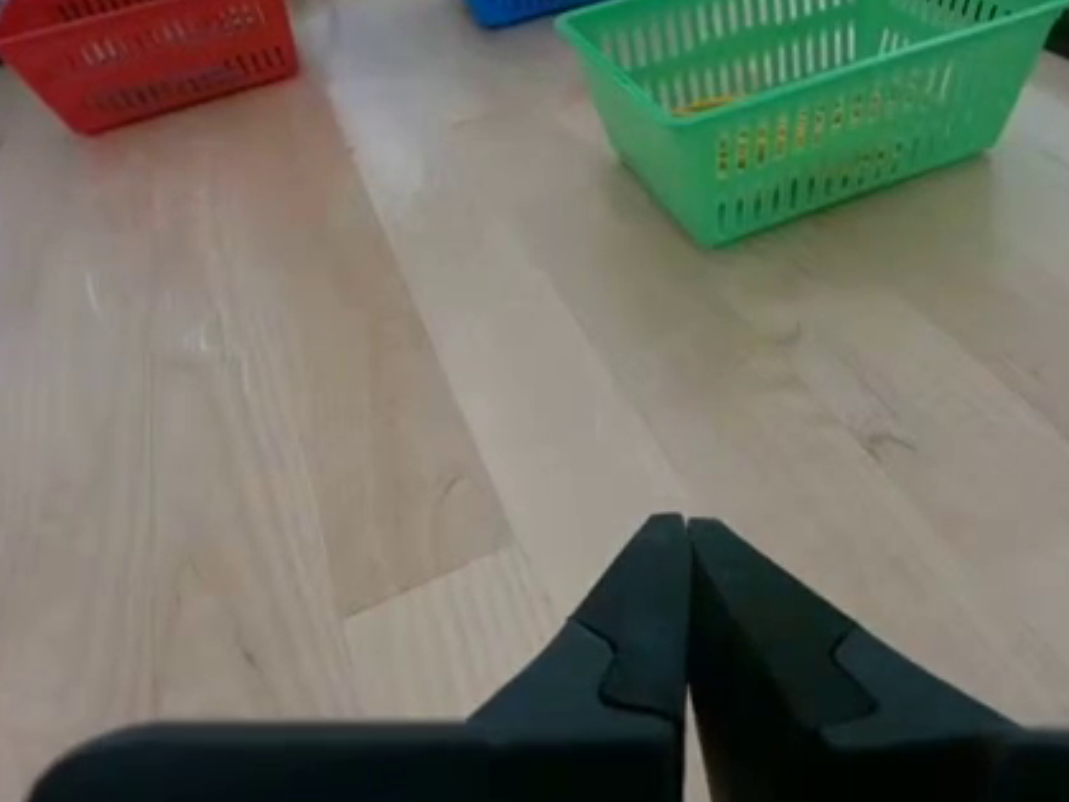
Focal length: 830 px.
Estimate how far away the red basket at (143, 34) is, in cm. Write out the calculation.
True size ≈ 13.7 cm
Opposite edges: (13, 68), (285, 3)
Size in pixels = √((285 - 13)² + (68 - 3)²) = 280 px
Distance = focal length × true size / size in pixels = 830 × 13.7 / 280 = 40.6 cm
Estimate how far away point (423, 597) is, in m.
0.206
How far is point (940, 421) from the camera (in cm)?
22.4
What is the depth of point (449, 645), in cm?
19.5
